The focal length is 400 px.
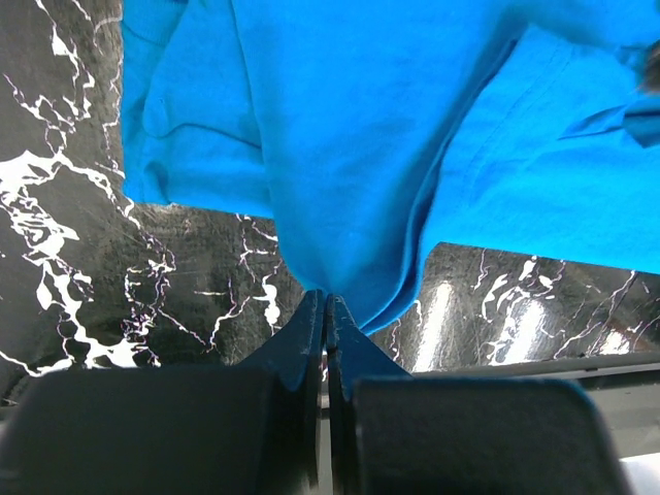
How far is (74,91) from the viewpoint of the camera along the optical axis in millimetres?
154

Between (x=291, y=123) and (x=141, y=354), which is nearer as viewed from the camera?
(x=291, y=123)

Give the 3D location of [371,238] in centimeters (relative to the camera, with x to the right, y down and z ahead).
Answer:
(1.7, -0.5, 16.6)

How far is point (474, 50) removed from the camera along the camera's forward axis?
15.9 cm

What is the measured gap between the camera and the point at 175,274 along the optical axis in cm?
20.8

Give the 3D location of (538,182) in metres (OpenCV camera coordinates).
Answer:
(0.106, -0.035, 0.204)

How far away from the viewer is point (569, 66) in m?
0.157

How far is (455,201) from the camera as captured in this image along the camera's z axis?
0.596 ft

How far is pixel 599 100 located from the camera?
0.171 metres

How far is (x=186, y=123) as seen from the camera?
5.97 inches

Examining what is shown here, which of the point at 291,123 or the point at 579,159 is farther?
the point at 579,159

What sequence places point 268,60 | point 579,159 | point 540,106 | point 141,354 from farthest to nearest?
point 141,354 → point 579,159 → point 540,106 → point 268,60

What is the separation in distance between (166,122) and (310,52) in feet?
0.194

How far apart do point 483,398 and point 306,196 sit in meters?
0.140

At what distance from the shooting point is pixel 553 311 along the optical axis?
10.82 inches

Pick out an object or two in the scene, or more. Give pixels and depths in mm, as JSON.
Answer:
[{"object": "bright blue t-shirt", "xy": [340, 123], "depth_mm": 162}]

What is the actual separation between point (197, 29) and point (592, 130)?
0.175 metres

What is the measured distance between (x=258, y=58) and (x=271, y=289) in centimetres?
12.1
